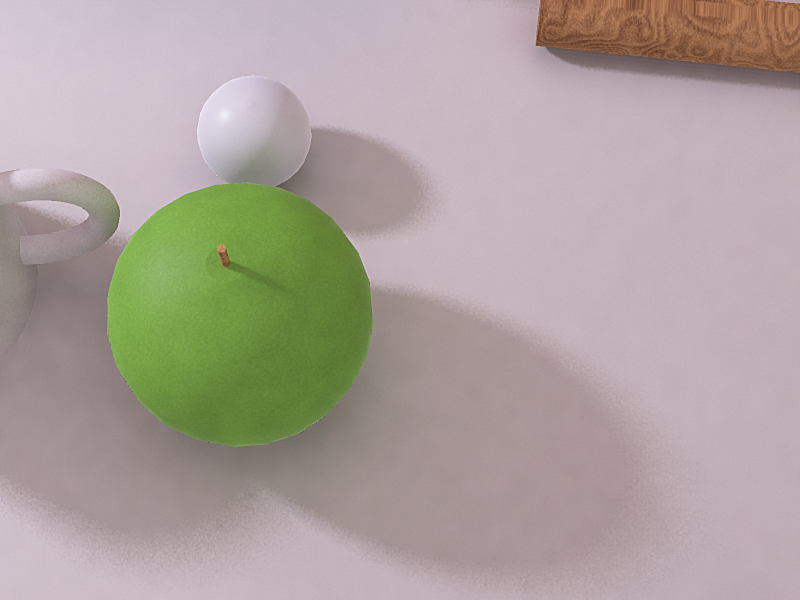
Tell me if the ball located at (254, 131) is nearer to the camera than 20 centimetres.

No.

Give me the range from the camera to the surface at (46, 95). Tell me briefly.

Roughly 49.8 centimetres.

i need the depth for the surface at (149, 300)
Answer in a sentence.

I'd say 38.8 centimetres.

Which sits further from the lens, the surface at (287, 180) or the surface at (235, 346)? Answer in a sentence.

That would be the surface at (287, 180).

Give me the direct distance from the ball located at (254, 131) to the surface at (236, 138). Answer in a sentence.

My estimate is 0.7 centimetres.

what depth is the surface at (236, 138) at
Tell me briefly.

Approximately 44.9 centimetres.

